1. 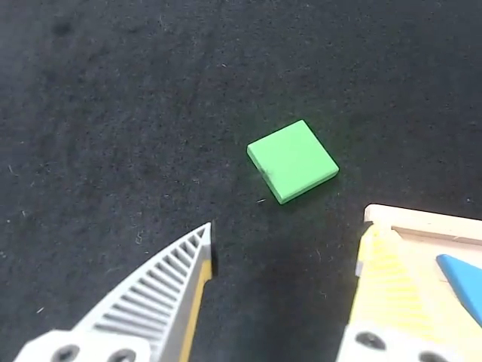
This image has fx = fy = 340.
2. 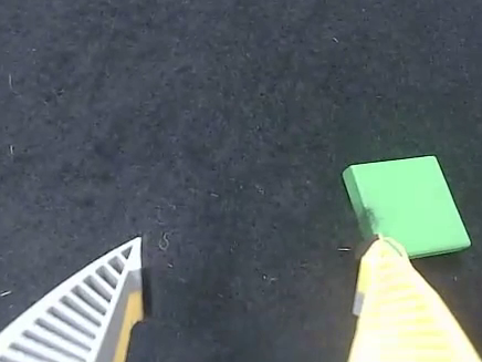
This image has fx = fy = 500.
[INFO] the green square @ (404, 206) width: 4 centimeters
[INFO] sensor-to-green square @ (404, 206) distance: 17 centimeters
